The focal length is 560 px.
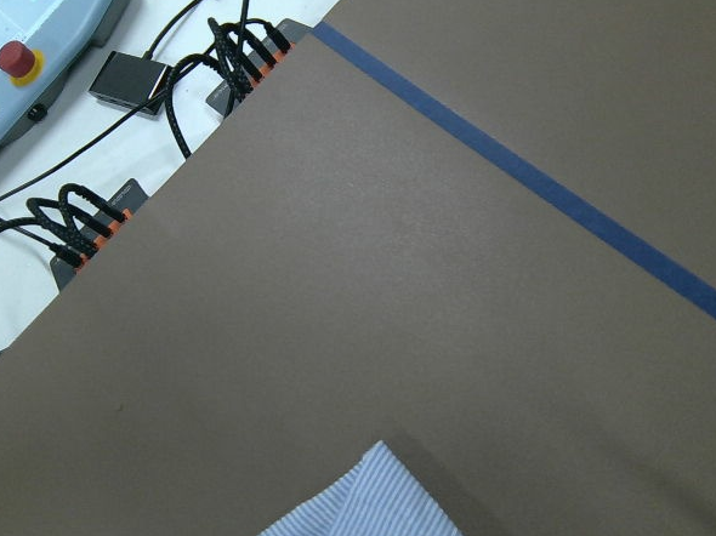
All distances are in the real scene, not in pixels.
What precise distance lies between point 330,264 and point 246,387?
0.07 metres

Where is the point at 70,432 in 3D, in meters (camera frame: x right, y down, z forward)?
(-0.144, 0.083, 0.280)

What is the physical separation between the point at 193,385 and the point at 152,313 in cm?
4.7

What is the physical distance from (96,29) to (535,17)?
39.9 cm

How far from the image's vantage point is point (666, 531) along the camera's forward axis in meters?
0.20

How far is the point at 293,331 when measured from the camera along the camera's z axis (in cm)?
26.7

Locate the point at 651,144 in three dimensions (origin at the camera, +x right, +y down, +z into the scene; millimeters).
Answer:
(130, -55, 250)

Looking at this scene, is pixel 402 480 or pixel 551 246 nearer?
pixel 402 480

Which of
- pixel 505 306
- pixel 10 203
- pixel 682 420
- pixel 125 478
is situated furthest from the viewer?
pixel 10 203

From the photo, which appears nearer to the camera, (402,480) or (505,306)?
(402,480)

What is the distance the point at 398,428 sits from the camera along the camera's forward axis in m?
0.24

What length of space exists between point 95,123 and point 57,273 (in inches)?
5.90

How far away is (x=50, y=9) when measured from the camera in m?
0.51

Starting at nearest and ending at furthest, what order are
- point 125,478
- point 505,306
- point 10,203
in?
1. point 505,306
2. point 125,478
3. point 10,203

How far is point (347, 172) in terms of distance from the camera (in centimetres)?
28.7

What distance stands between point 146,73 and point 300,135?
252mm

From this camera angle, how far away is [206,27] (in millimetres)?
495

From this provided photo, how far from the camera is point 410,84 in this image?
294 mm

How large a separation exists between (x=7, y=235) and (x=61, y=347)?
23.8 centimetres

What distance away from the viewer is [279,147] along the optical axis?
0.30m

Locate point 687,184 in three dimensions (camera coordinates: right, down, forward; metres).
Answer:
(0.141, -0.035, 0.240)

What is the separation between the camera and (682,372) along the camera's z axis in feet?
0.71

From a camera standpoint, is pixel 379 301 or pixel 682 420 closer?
pixel 682 420
